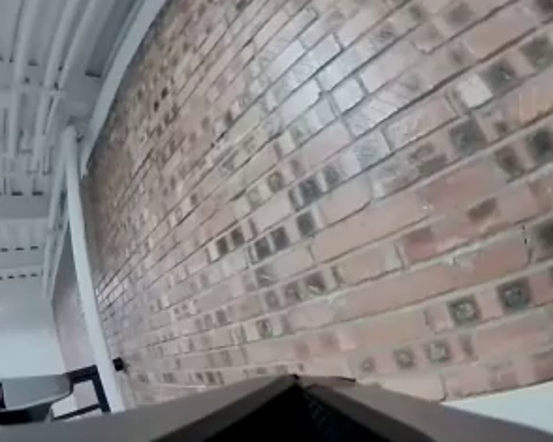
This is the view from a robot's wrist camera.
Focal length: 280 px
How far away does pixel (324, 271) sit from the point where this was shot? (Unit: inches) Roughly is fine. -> It's about 22 in away.
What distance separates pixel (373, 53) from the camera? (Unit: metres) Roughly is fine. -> Maybe 0.47 m.
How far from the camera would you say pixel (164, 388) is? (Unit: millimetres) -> Roughly 1155 mm from the viewpoint.
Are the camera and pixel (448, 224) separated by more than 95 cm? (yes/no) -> no
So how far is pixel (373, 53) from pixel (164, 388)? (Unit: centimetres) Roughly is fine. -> About 146 cm apart.
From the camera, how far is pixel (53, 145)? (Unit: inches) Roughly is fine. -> The depth is 84 in.
